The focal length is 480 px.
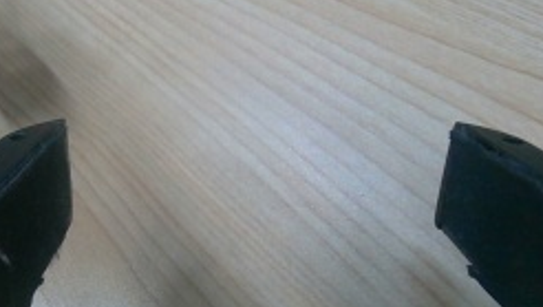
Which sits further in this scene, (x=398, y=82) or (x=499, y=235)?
(x=398, y=82)

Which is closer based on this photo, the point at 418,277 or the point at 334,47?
the point at 418,277

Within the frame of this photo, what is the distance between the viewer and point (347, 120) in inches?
5.57

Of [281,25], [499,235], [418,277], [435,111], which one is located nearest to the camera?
[499,235]

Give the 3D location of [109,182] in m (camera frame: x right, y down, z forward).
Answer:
(-0.048, 0.009, 0.138)

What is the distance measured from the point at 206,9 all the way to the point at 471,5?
3.48 inches

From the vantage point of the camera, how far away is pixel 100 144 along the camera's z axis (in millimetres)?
145

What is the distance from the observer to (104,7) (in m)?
0.18

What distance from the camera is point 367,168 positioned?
0.435ft

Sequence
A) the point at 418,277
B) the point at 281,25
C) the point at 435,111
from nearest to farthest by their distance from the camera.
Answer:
the point at 418,277 < the point at 435,111 < the point at 281,25

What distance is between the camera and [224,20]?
169mm

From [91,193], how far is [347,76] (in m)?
0.09

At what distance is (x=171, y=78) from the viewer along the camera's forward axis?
0.516ft

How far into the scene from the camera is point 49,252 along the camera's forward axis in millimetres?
82

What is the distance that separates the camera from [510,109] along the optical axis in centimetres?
13.8

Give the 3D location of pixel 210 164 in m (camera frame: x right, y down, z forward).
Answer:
(-0.018, 0.003, 0.137)

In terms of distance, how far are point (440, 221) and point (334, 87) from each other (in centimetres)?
5.8

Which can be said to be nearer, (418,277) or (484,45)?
(418,277)

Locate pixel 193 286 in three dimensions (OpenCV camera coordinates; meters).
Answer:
(-0.020, 0.033, 0.119)

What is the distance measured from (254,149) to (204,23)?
58 millimetres

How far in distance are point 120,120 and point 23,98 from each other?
0.04 meters

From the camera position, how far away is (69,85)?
160mm

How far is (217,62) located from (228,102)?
0.059 ft
